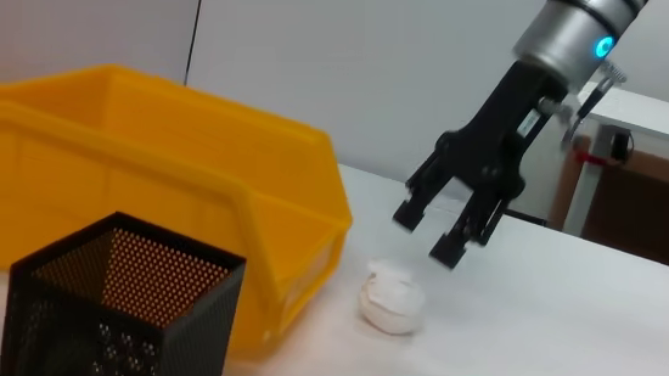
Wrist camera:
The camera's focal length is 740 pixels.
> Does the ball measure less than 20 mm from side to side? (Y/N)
N
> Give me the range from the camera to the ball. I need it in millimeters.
530 mm
